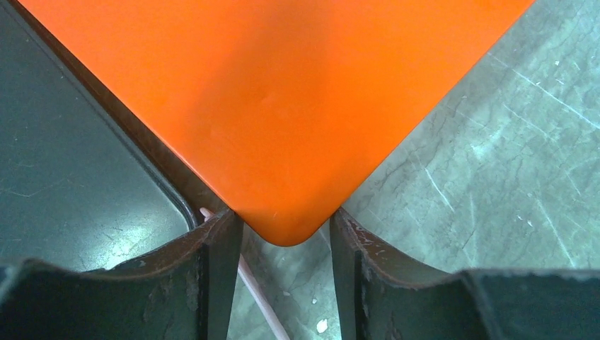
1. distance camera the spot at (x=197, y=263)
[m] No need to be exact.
0.08
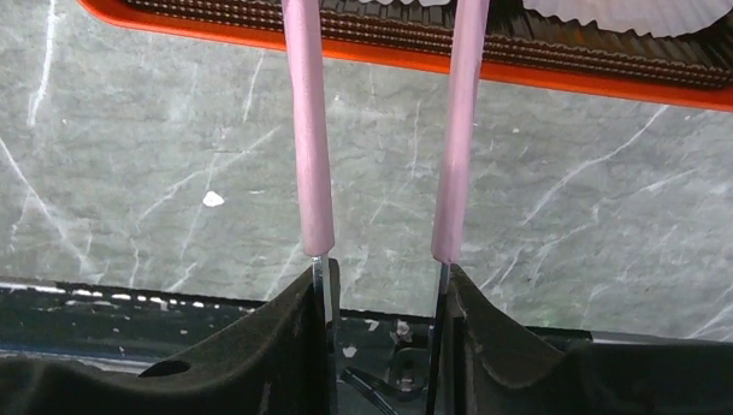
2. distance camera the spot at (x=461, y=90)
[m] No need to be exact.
0.12
